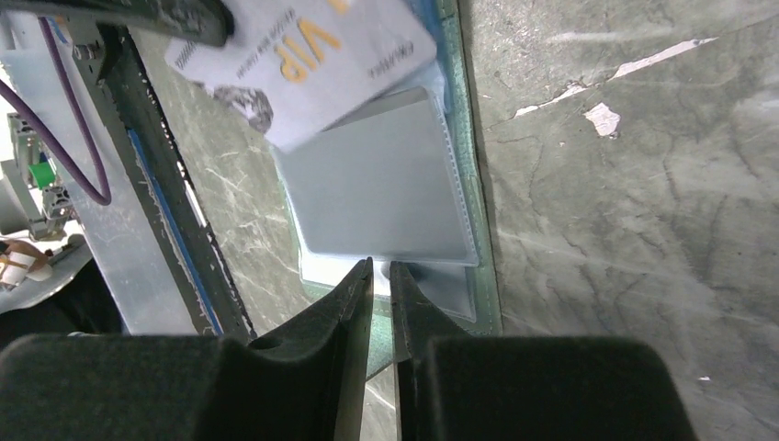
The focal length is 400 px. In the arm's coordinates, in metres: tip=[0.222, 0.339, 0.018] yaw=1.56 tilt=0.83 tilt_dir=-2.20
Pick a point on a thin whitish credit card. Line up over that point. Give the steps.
Thin whitish credit card: at (315, 54)
Spot straight below the gripper: (397, 259)
Offset right in the image ≈ -0.018 m
Offset up in the image ≈ 0.075 m
Image right, in the arm's axes = (cos(yaw), sin(yaw)) = (cos(1.56), sin(1.56)) = (0.011, 1.000)
Image up, in the arm's axes = (-sin(yaw), cos(yaw)) = (-1.000, 0.011)
Move = offset right · image right + offset up · image up = -0.018 · (0.011, 1.000) + 0.075 · (-1.000, 0.011) = (-0.075, -0.017) m
Target = tip + move = (0.222, 0.339) + (-0.075, -0.017) = (0.147, 0.322) m
Distance to move = √((-0.075)² + (-0.017)²) = 0.077 m
Lined up before moving (within 0.02 m)? 0.077 ≥ 0.02, so no
